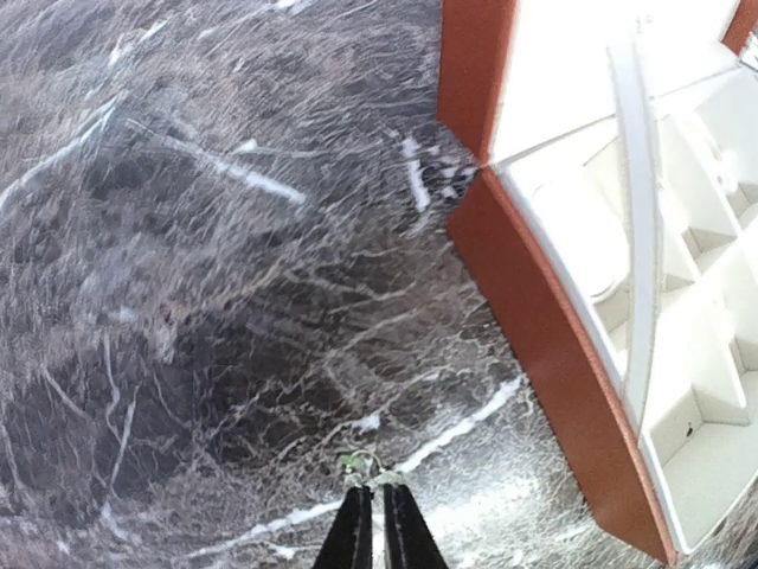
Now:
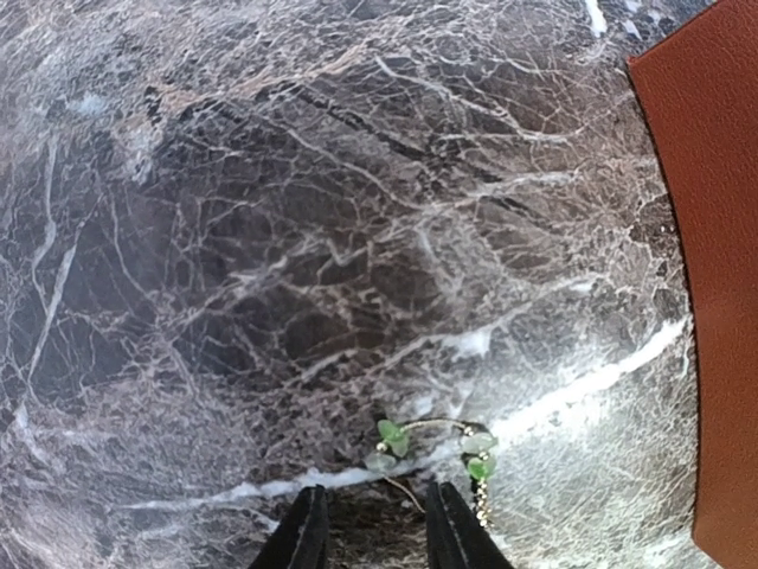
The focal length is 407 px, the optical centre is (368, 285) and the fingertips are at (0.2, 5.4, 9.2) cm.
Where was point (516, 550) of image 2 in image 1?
[441, 546]
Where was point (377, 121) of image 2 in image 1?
[292, 311]
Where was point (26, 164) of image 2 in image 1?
[89, 351]
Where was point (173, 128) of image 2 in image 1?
[182, 328]
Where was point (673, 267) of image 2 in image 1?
[500, 347]
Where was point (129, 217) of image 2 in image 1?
[166, 381]
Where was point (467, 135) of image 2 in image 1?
[343, 307]
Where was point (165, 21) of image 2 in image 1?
[161, 258]
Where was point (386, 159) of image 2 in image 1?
[301, 331]
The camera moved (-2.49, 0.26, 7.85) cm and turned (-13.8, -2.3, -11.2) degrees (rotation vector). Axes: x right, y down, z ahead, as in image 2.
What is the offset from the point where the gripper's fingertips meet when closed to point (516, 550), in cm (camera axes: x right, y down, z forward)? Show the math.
In image 1: (441, 546)
Lens distortion: large, but it mostly cancels out here
Without the rotation = (441, 546) rotated by (13.8, 2.3, 11.2) degrees = (411, 435)
Parallax in y = 435 − 550 = -115 px
Pixels from centre = 435 − 285 = 150 px
Depth = (focal length × move down − pixels from centre × move ahead) / parallax = (407 × 0.26 − 150 × 7.85) / (-115) = (105.82 − 1177.5) / (-115) = -1071.68 / (-115) = 9.3 cm
Right of the camera ≈ 4.2 cm
Down from the camera ≈ 7.5 cm
Offset = (right, down, depth) − fingertips = (4.2, 7.5, 9.3) − (0.2, 5.4, 9.2) = (4.0, 2.1, 0.1) cm
Between the fingers? no
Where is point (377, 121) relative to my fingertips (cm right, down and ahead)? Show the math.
In image 1: (292, 311)
Lens distortion: too large to triangulate
Depth by eye ≈ 9.0 cm
Right of the camera ≈ 0.2 cm
Down from the camera ≈ -3.8 cm
Offset = (right, down, depth) − fingertips = (0.2, -3.8, 9.0) − (0.2, 5.4, 9.2) = (0.0, -9.2, -0.2) cm
Between the fingers? no
